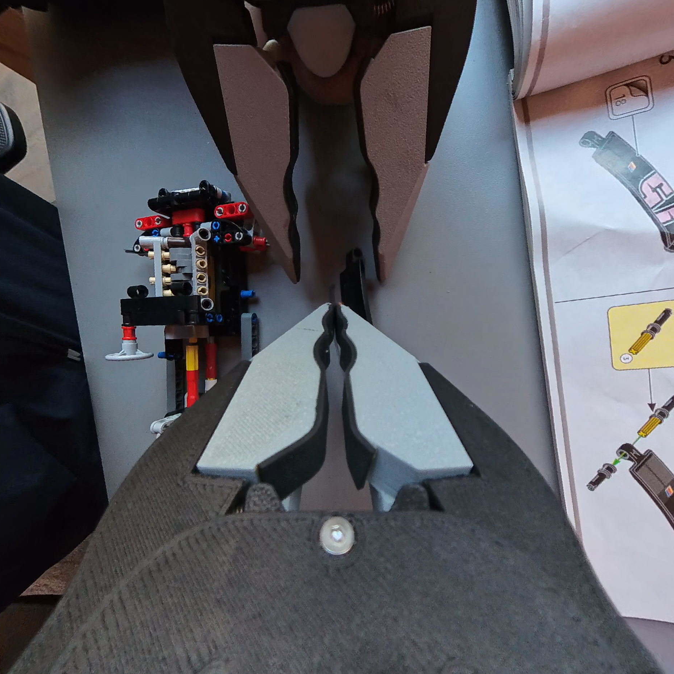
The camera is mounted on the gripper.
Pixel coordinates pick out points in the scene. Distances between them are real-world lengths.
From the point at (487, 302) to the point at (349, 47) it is 0.130 metres.
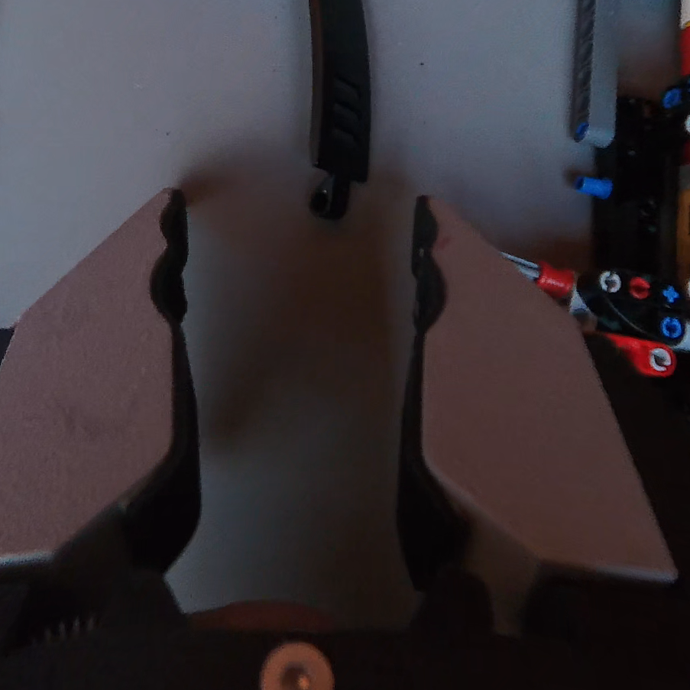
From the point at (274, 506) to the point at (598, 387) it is 0.089 metres.
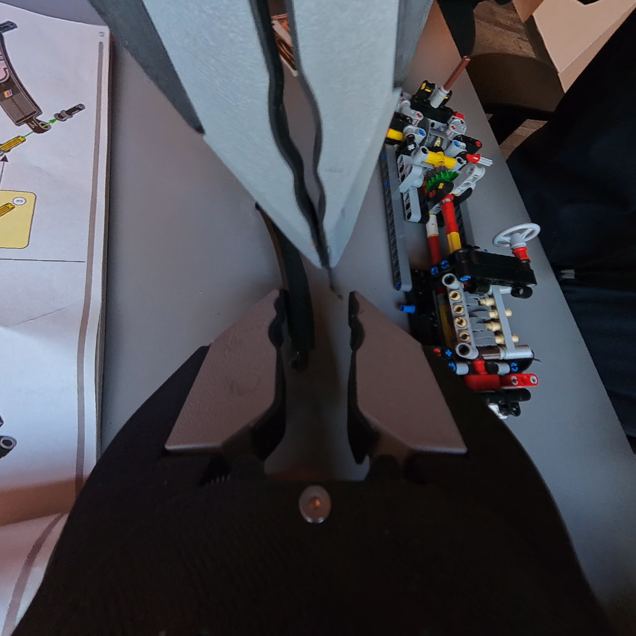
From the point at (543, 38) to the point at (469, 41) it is 2.572 metres.
